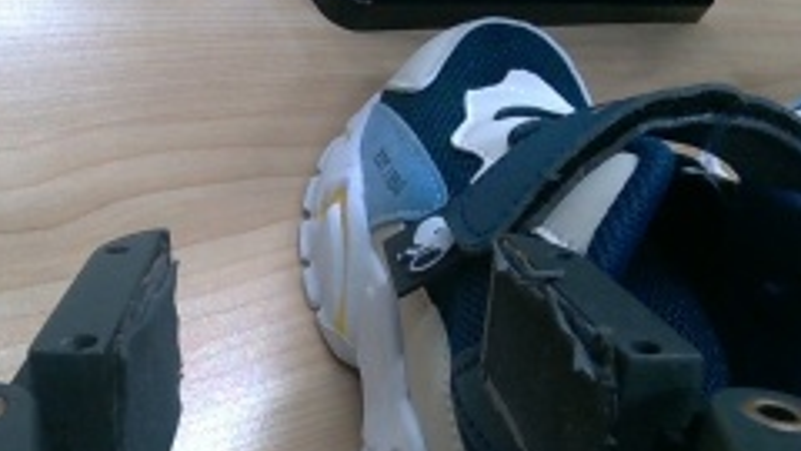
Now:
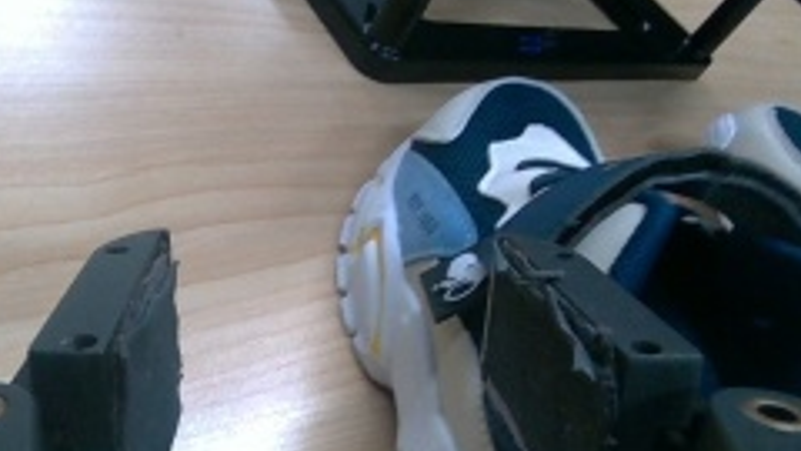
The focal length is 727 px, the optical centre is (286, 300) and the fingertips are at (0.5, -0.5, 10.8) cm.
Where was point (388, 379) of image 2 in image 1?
[354, 358]
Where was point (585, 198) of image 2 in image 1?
[569, 148]
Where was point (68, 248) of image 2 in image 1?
out of view
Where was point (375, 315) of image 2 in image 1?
[339, 287]
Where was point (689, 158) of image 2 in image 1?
[689, 98]
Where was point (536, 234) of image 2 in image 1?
[514, 194]
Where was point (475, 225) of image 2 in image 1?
[446, 184]
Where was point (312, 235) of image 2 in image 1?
[272, 199]
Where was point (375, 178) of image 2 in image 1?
[342, 135]
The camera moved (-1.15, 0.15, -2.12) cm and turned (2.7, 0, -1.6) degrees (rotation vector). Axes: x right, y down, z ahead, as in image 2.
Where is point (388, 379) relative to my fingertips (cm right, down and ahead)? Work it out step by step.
Same point in image 1: (354, 358)
Lens distortion: small
Corrected for the turn = (354, 358) rotated by (-2.7, 0, 1.6) degrees = (352, 395)
Shift in x = 352 − 388 = -36 px
Pixels from centre = 352 − 286 = 66 px
Depth = (focal length × move right − pixels from centre × move ahead) ÷ shift = (727 × (-1.15) − 66 × (-2.12)) ÷ (-36) = (-836.05 − (-139.92)) ÷ (-36) = -696.13 ÷ (-36) = 19.3 cm
Right of the camera = (x − centre x) × depth ÷ focal length = (388 − 286) × 19.3 ÷ 727 = 2.7 cm
Down from the camera = (y − centre y) × depth ÷ focal length = (379 − 300) × 19.3 ÷ 727 = 2.1 cm
Offset = (right, down, depth) − fingertips = (2.7, 2.1, 19.3) − (0.5, -0.5, 10.8) = (2.2, 2.6, 8.5) cm
Between the fingers? no
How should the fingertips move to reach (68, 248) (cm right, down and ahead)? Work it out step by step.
Same point in image 1: out of view, so can't triangulate
Depth by eye ≈ 19.8 cm
Right of the camera = (x − centre x) × depth ÷ focal length = (68 − 286) × 19.8 ÷ 727 = -5.9 cm
Down from the camera = (y − centre y) × depth ÷ focal length = (248 − 300) × 19.8 ÷ 727 = -1.4 cm
Offset = (right, down, depth) − fingertips = (-5.9, -1.4, 19.8) − (0.5, -0.5, 10.8) = (-6.4, -0.9, 9.0) cm
Between the fingers? no
